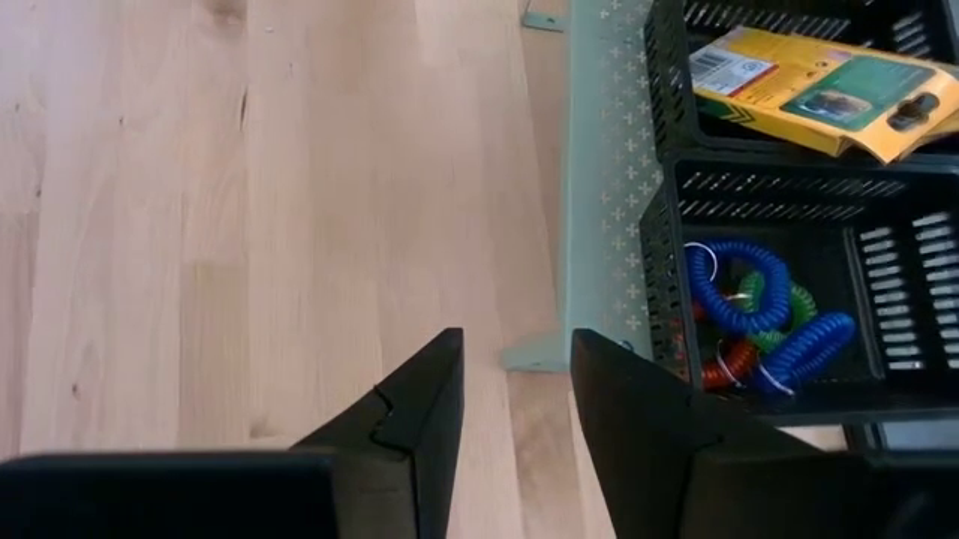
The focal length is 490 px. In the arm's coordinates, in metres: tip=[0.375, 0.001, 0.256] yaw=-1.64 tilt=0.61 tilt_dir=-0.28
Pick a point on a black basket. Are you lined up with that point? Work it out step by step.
Black basket: pixel (860, 226)
Going straight down, the gripper lands at: (441, 376)
Gap right in the picture ≈ 0.217 m
Gap up in the picture ≈ 0.077 m
Picture right, in the arm's axes = (cos(yaw), sin(yaw)) = (cos(-1.64), sin(-1.64)) = (-0.069, -0.998)
Picture up, in the arm's axes = (-sin(yaw), cos(yaw)) = (0.998, -0.069)
Move = gap right × picture right + gap up × picture up = 0.217 × (-0.069, -0.998) + 0.077 × (0.998, -0.069) = (0.062, -0.222) m
Target = tip + move = (0.375, 0.001) + (0.062, -0.222) = (0.437, -0.221) m
Distance to move = √(0.062² + (-0.222)²) = 0.230 m
Lined up (within 0.02 m)? 0.230 ≥ 0.02, so no
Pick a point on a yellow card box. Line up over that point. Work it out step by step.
Yellow card box: pixel (827, 95)
Going straight down, the gripper lands at: (441, 376)
Gap right in the picture ≈ 0.157 m
Gap up in the picture ≈ 0.120 m
Picture right, in the arm's axes = (cos(yaw), sin(yaw)) = (cos(-1.64), sin(-1.64)) = (-0.069, -0.998)
Picture up, in the arm's axes = (-sin(yaw), cos(yaw)) = (0.998, -0.069)
Move = gap right × picture right + gap up × picture up = 0.157 × (-0.069, -0.998) + 0.120 × (0.998, -0.069) = (0.109, -0.165) m
Target = tip + move = (0.375, 0.001) + (0.109, -0.165) = (0.484, -0.164) m
Distance to move = √(0.109² + (-0.165)²) = 0.198 m
Lined up to begin with (within 0.02 m)? 0.198 ≥ 0.02, so no
